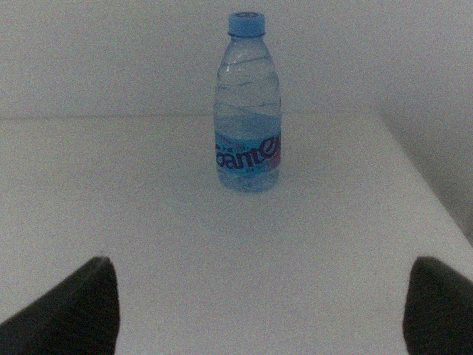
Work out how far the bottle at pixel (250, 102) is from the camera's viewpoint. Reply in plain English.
41.8 centimeters or so.
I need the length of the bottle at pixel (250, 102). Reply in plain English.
I'd put the bottle at pixel (250, 102) at 16.5 centimeters.
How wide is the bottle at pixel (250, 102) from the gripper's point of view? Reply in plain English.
About 6.1 centimeters, judging by the image.
